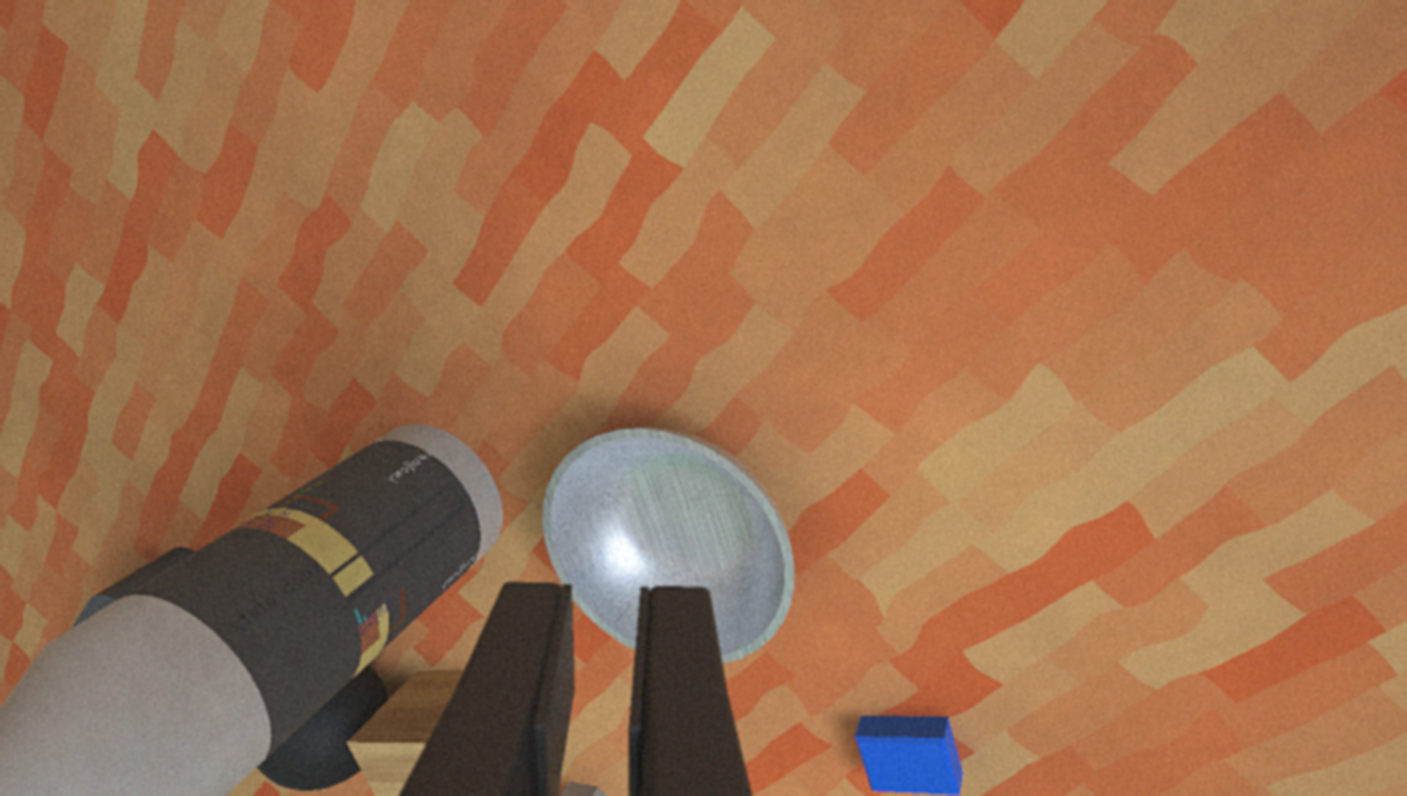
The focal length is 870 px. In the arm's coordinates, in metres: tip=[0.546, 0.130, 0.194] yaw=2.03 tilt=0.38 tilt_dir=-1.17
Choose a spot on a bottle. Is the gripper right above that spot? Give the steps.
Bottle: at (249, 629)
Where the gripper would land: (824, 342)
Gap right in the picture ≈ -0.130 m
Gap up in the picture ≈ -0.071 m
Picture right, in the arm's axes = (cos(yaw), sin(yaw)) = (cos(2.03), sin(2.03)) = (-0.443, 0.896)
Picture up, in the arm's axes = (-sin(yaw), cos(yaw)) = (-0.896, -0.443)
Move = gap right × picture right + gap up × picture up = -0.130 × (-0.443, 0.896) + (-0.071) × (-0.896, -0.443) = (0.121, -0.085) m
New position = tip + move = (0.546, 0.130) + (0.121, -0.085) = (0.667, 0.045) m
Length of the move = √(0.121² + (-0.085)²) = 0.148 m
Lined up (within 0.02 m)? 0.148 ≥ 0.02, so no
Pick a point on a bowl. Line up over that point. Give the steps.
Bowl: at (669, 533)
Where the gripper would land: (824, 342)
Gap right in the picture ≈ -0.047 m
Gap up in the picture ≈ -0.080 m
Picture right, in the arm's axes = (cos(yaw), sin(yaw)) = (cos(2.03), sin(2.03)) = (-0.443, 0.896)
Picture up, in the arm's axes = (-sin(yaw), cos(yaw)) = (-0.896, -0.443)
Move = gap right × picture right + gap up × picture up = -0.047 × (-0.443, 0.896) + (-0.080) × (-0.896, -0.443) = (0.093, -0.007) m
New position = tip + move = (0.546, 0.130) + (0.093, -0.007) = (0.639, 0.123) m
Length of the move = √(0.093² + (-0.007)²) = 0.093 m
Already lined up (within 0.02 m)? 0.093 ≥ 0.02, so no
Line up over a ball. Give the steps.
Ball: at (327, 738)
Where the gripper would land: (824, 342)
Gap right in the picture ≈ -0.182 m
Gap up in the picture ≈ -0.194 m
Picture right, in the arm's axes = (cos(yaw), sin(yaw)) = (cos(2.03), sin(2.03)) = (-0.443, 0.896)
Picture up, in the arm's axes = (-sin(yaw), cos(yaw)) = (-0.896, -0.443)
Move = gap right × picture right + gap up × picture up = -0.182 × (-0.443, 0.896) + (-0.194) × (-0.896, -0.443) = (0.254, -0.077) m
New position = tip + move = (0.546, 0.130) + (0.254, -0.077) = (0.800, 0.053) m
Length of the move = √(0.254² + (-0.077)²) = 0.265 m
Already lined up (within 0.02 m)? 0.265 ≥ 0.02, so no
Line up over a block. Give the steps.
Block: at (910, 755)
Where the gripper would land: (824, 342)
Gap right in the picture ≈ 0.048 m
Gap up in the picture ≈ -0.138 m
Picture right, in the arm's axes = (cos(yaw), sin(yaw)) = (cos(2.03), sin(2.03)) = (-0.443, 0.896)
Picture up, in the arm's axes = (-sin(yaw), cos(yaw)) = (-0.896, -0.443)
Move = gap right × picture right + gap up × picture up = 0.048 × (-0.443, 0.896) + (-0.138) × (-0.896, -0.443) = (0.102, 0.104) m
New position = tip + move = (0.546, 0.130) + (0.102, 0.104) = (0.648, 0.234) m
Length of the move = √(0.102² + 0.104²) = 0.146 m
Already lined up (within 0.02 m)? 0.146 ≥ 0.02, so no
